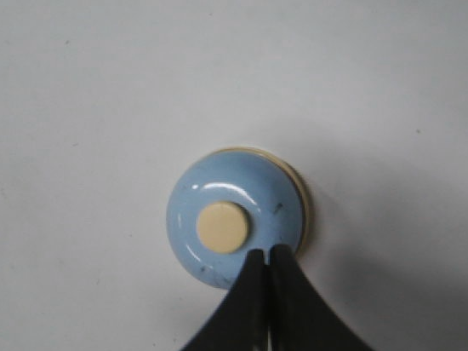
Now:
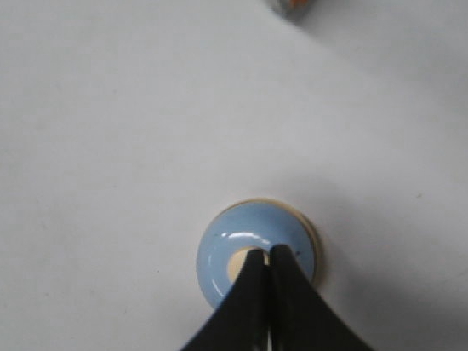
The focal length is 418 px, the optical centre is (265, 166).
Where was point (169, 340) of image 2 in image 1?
[150, 310]
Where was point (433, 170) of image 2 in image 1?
[432, 101]
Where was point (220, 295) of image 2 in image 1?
[195, 255]
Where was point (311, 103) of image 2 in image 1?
[288, 35]
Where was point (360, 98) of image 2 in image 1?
[345, 24]
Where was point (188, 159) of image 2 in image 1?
[155, 110]
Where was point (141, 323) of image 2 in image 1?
[118, 293]
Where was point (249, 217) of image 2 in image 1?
[222, 166]
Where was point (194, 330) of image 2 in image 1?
[175, 297]
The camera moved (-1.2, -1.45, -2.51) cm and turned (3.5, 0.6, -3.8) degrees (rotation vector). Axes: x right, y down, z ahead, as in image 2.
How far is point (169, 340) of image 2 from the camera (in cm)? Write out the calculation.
Same point in image 1: (150, 310)
Lens distortion: small
Without the rotation = (150, 310) rotated by (-3.5, -0.6, 3.8) degrees = (132, 331)
Disparity in x = 132 - 169 = -37 px
Pixels from centre = 132 - 265 = -133 px
Depth = (focal length * move right - pixels from centre * move ahead) / disparity = (418 * (-1.2) - (-133) * (-2.51)) / (-37) = (-501.6 - 333.83) / (-37) = -835.43 / (-37) = 22.6 cm
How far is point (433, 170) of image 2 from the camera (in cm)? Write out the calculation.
Same point in image 1: (432, 101)
Lens distortion: small
Without the rotation = (432, 101) rotated by (-3.5, -0.6, 3.8) degrees = (429, 138)
Disparity in y = 138 - 170 = -32 px
Pixels from centre = 138 - 166 = -28 px
Depth = (focal length * move down - pixels from centre * move ahead) / disparity = (418 * (-1.45) - (-28) * (-2.51)) / (-32) = (-606.1 - 70.28) / (-32) = -676.38 / (-32) = 21.1 cm
